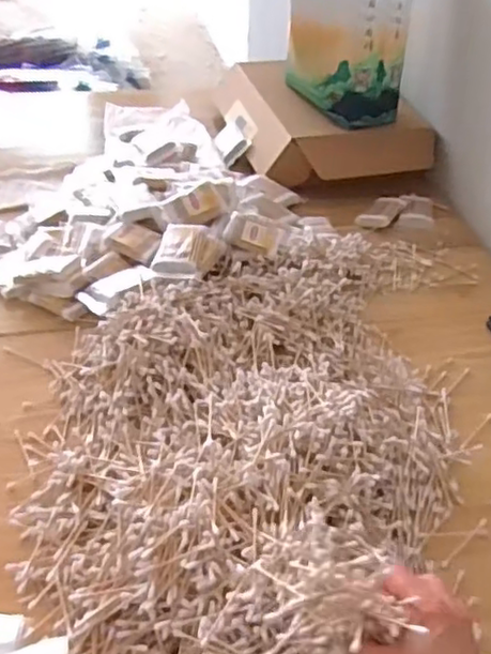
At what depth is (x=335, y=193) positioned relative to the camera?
1.06 m

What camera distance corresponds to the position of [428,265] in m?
0.90

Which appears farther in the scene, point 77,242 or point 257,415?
point 77,242

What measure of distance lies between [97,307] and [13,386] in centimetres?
12.5

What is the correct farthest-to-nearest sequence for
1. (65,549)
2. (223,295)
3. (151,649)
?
(223,295) → (65,549) → (151,649)

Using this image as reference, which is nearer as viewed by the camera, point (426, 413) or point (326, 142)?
point (426, 413)

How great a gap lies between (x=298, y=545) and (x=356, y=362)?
291 mm

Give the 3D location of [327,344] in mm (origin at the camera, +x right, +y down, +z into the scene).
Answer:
(91, 19, 758)

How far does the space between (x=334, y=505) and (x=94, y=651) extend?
0.712ft

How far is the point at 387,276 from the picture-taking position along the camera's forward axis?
0.88m

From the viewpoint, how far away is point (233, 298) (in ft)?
2.60

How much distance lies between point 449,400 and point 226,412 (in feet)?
0.81

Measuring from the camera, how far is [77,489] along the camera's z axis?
0.63 metres

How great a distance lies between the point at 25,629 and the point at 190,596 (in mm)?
134

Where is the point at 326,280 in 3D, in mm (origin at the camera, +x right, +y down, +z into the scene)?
(97, -54, 815)

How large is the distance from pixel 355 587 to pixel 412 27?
0.91m

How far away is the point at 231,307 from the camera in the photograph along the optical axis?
30.78 inches

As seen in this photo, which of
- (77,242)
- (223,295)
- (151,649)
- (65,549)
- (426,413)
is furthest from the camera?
(77,242)

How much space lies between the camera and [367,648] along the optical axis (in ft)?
1.42

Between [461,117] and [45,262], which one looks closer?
[45,262]

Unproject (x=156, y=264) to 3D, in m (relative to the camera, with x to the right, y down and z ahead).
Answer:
(-0.103, -0.072, 0.808)

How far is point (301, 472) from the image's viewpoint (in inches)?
22.83

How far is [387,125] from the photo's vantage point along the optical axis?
1070mm
